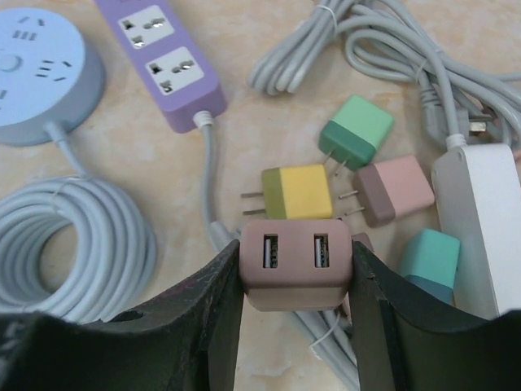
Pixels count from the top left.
**Which direction and how far sideways to align the fingertips with the purple power strip? Give it in meters.**
left 0.098 metres

**right shift needed to reach the round blue socket?**
nope

**How much reach is still needed along the approach axis to get level with the purple power strip? Give it in meters.**
about 0.164 metres

